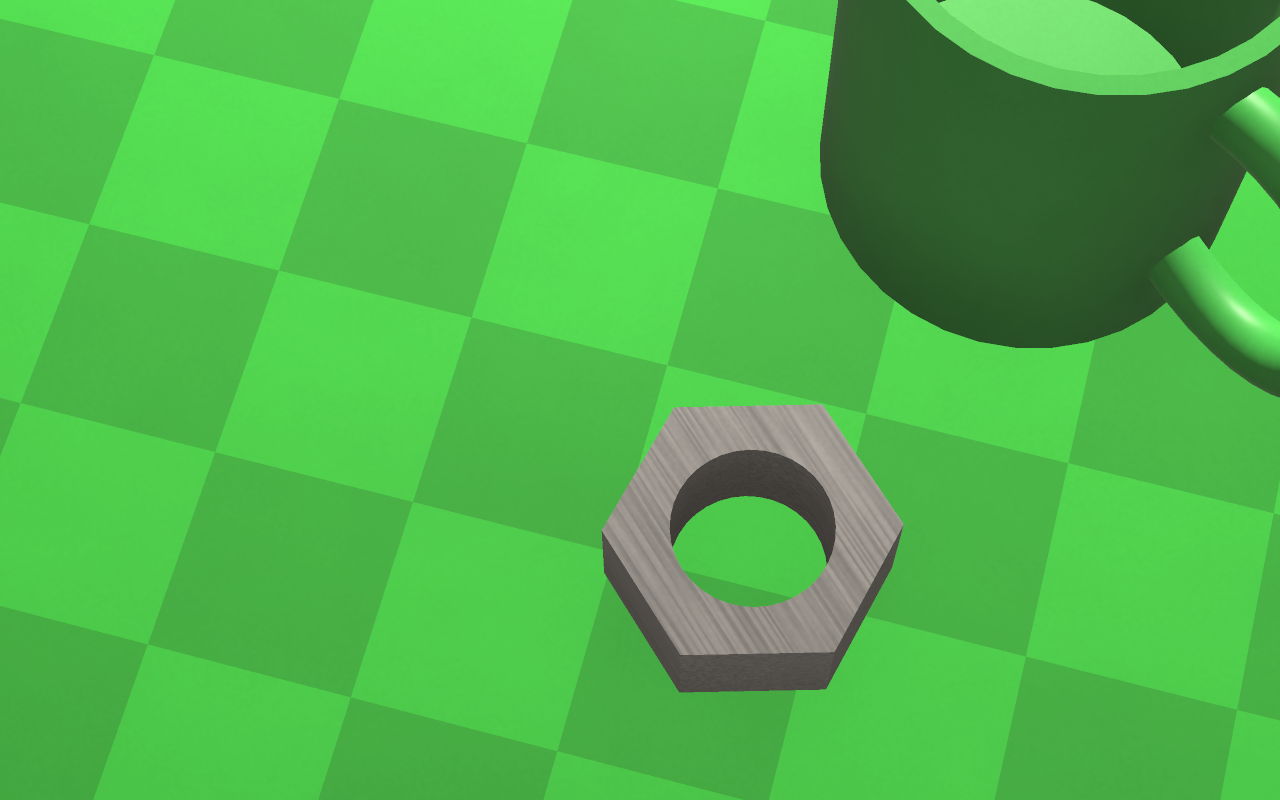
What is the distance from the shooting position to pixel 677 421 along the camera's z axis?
0.385 meters

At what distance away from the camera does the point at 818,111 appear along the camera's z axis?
0.427m

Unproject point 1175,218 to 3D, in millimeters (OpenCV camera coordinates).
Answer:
(78, -26, 376)

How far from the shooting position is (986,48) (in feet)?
1.104

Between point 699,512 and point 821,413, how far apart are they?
2.9cm

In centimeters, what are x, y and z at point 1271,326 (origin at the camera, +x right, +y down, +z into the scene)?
(9.4, -1.1, 38.2)

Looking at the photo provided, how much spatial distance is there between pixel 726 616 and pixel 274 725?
72mm

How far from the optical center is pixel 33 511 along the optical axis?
0.402 meters

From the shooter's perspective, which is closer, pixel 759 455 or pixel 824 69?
pixel 759 455

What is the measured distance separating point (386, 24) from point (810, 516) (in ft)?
0.370

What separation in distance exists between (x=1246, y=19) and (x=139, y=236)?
0.179 meters

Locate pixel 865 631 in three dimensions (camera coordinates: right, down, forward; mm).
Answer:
(34, 35, 394)

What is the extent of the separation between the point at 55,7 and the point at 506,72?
0.077 meters

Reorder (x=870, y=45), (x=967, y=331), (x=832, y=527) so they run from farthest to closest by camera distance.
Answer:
1. (x=967, y=331)
2. (x=832, y=527)
3. (x=870, y=45)

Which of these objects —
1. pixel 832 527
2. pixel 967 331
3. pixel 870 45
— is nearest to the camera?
pixel 870 45

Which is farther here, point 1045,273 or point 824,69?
point 824,69

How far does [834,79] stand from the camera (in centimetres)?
39.1

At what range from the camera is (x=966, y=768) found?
1.266 ft

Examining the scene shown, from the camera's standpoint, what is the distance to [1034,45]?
1.401 feet

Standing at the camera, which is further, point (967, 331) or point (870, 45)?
point (967, 331)

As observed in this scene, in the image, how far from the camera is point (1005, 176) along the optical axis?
1.181ft

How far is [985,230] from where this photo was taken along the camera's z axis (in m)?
0.377

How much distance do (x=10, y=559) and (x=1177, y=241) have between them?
0.607 feet
